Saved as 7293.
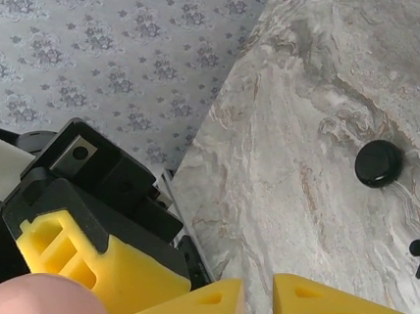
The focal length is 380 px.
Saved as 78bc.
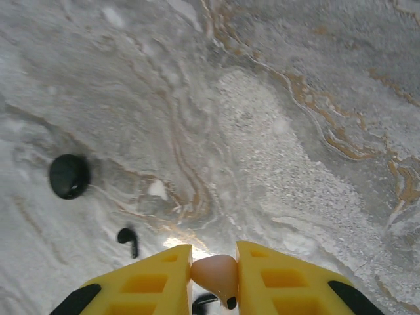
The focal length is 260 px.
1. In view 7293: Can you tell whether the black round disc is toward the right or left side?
right
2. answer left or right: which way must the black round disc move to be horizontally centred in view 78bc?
right
